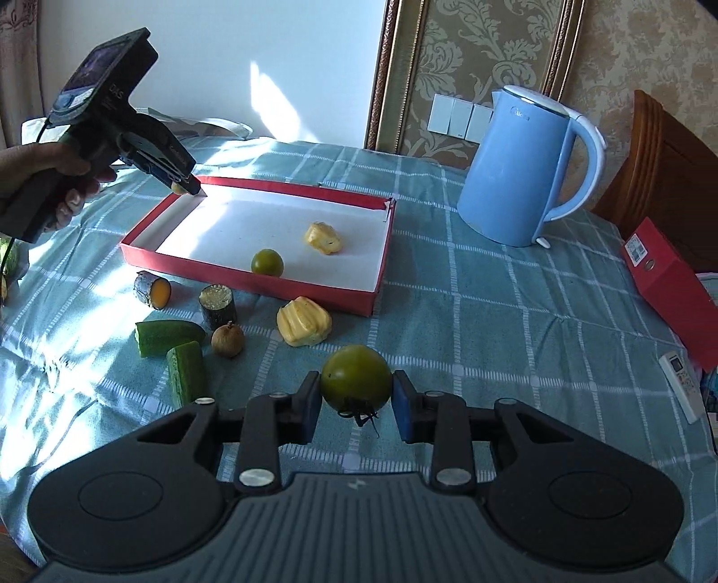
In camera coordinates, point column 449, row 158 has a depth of 70 cm.
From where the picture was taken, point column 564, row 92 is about 53 cm away.
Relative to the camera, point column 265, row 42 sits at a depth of 62 cm.
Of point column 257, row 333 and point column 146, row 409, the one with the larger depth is point column 257, row 333.
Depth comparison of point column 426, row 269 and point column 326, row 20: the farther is point column 326, row 20.
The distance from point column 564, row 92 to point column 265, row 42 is 71 cm.
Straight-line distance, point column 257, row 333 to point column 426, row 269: 22 cm.
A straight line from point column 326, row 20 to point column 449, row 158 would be 44 cm long.
